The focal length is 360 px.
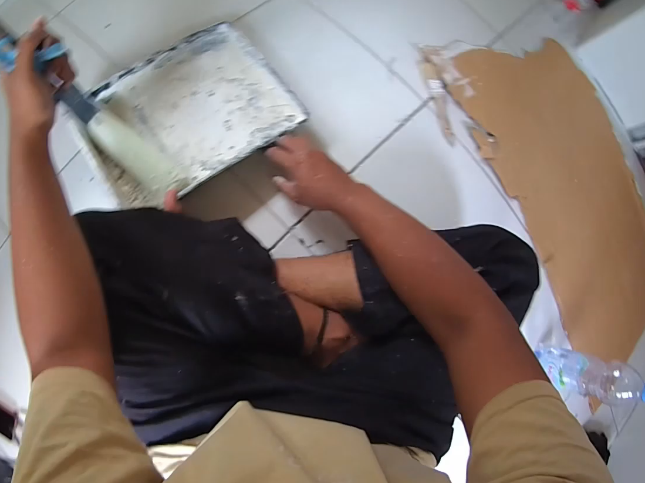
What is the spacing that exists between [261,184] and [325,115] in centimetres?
19.0

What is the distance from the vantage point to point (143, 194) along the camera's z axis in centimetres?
57.0

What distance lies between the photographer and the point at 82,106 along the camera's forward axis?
0.354m

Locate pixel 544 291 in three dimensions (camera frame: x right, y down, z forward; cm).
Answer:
(52.4, 9.9, 72.6)

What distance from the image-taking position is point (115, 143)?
0.516 m

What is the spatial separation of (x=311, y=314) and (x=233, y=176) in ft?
0.854

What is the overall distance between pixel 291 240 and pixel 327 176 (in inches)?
5.84

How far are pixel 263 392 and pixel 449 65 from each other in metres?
0.751

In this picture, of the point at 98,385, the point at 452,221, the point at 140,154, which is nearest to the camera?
the point at 98,385

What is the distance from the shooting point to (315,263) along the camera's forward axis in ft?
1.819

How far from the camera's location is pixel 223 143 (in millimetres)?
589

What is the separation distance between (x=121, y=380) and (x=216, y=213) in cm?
30.7

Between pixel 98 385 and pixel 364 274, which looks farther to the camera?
pixel 364 274

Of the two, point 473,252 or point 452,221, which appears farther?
point 452,221

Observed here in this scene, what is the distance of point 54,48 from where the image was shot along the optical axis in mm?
249

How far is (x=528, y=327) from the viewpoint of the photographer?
0.716 metres

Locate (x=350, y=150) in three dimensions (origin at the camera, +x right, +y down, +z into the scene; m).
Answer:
(0.054, -0.169, 0.662)

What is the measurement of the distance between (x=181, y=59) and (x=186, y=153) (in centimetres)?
19.8

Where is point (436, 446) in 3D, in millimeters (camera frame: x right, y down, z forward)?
(180, 295, 456)

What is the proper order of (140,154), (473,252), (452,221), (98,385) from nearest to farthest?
(98,385) < (473,252) < (140,154) < (452,221)

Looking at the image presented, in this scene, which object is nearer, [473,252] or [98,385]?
[98,385]

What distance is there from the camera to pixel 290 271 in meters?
0.551

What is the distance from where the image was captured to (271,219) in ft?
2.003
